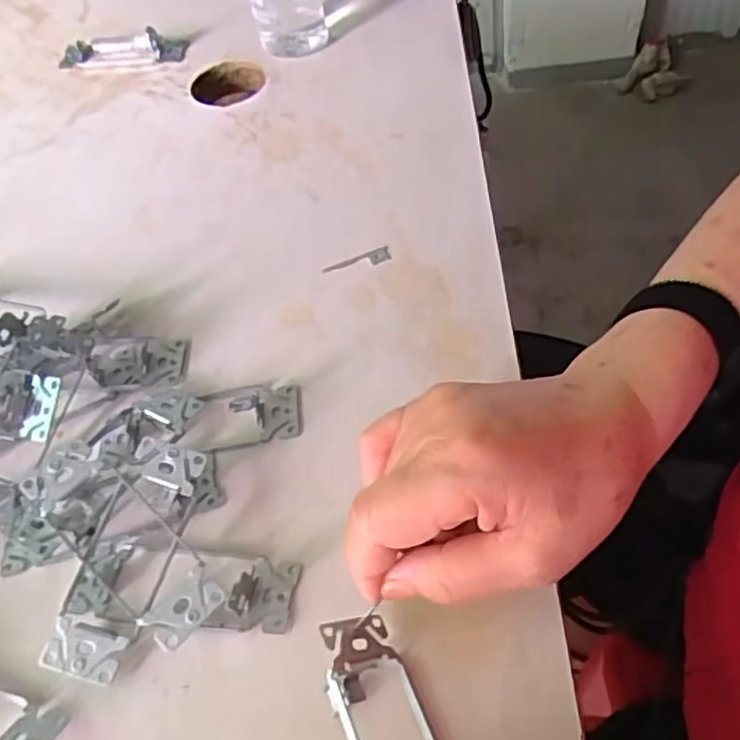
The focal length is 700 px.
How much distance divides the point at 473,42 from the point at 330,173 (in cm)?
26.6

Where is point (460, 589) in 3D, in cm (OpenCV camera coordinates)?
(3.6, 8.5, 26.6)

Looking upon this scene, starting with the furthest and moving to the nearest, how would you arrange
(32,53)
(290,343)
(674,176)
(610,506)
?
(674,176) > (32,53) > (290,343) > (610,506)

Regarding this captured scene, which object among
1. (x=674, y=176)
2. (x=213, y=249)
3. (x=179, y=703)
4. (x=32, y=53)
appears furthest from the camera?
(x=674, y=176)

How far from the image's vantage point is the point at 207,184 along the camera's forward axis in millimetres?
506

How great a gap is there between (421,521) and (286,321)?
19.9cm

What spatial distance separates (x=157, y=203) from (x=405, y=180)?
171mm

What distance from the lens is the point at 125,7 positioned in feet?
2.21

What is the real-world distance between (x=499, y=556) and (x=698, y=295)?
154 millimetres

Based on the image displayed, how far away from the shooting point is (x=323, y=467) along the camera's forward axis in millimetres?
361

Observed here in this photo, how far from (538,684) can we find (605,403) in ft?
0.40

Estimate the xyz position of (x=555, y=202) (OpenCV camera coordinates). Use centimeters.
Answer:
(38.9, -35.0, 142.3)

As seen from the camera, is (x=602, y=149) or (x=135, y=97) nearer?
(x=135, y=97)

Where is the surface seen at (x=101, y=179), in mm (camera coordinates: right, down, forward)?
(-189, -137, 530)

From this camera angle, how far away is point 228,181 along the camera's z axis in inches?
19.95

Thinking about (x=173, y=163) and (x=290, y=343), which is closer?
(x=290, y=343)

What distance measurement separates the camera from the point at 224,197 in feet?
1.63

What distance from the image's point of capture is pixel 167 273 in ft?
1.51

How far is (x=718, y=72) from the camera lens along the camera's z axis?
1542mm

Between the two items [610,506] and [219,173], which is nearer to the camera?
[610,506]

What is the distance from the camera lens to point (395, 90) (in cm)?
53.3

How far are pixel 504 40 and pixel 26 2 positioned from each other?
117.2cm

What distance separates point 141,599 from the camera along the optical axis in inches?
13.35
